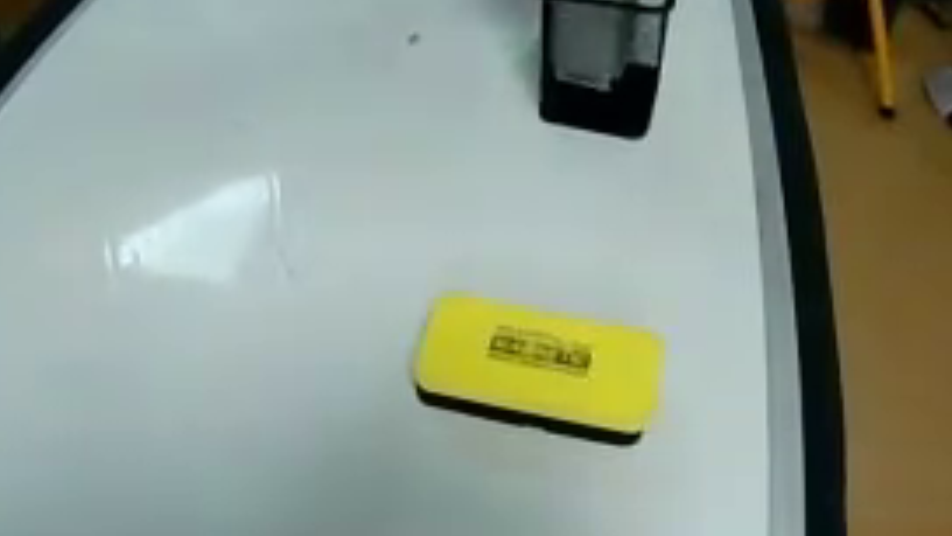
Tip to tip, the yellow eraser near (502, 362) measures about 4 inches.
